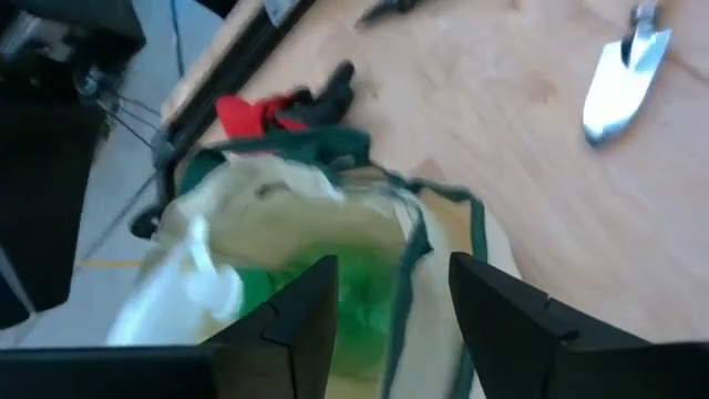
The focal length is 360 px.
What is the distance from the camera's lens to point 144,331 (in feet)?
0.532

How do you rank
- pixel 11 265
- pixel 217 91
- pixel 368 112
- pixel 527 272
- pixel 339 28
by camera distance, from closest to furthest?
pixel 11 265
pixel 527 272
pixel 368 112
pixel 339 28
pixel 217 91

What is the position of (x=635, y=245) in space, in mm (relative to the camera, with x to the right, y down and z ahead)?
(146, 22, 187)

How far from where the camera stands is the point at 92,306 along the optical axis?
284.9 centimetres

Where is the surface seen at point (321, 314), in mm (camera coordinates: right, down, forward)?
(-8, 25, 81)

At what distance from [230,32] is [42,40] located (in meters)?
0.487

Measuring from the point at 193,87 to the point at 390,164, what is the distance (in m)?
0.435

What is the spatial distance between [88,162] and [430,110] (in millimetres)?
232

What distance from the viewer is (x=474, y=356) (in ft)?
0.291

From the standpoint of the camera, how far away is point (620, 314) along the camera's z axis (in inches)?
7.24

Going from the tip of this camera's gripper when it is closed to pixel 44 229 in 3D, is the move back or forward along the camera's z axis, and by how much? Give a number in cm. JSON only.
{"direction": "forward", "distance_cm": 2.8}

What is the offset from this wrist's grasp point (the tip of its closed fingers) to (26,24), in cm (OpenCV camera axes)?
(-11.3, -7.4, 0.1)

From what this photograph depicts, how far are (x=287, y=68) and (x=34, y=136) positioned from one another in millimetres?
337

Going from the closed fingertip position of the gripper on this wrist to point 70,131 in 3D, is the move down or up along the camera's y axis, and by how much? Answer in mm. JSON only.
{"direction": "up", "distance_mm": 48}

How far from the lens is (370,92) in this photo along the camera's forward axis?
0.340m

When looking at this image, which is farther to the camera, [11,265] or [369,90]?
[369,90]

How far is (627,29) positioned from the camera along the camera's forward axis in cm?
21.6

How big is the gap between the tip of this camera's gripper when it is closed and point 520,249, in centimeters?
14.6

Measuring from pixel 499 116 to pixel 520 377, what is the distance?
219mm

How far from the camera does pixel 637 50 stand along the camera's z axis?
20.7cm

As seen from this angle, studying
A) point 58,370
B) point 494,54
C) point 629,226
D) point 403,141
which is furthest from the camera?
point 403,141

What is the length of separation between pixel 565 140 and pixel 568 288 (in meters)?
0.091

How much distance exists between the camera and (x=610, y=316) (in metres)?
0.186

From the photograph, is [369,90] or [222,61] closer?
[369,90]

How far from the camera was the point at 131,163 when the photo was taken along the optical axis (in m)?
3.168

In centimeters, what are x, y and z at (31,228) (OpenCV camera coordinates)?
(-12.3, 1.0, 13.4)

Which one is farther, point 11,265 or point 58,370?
point 11,265
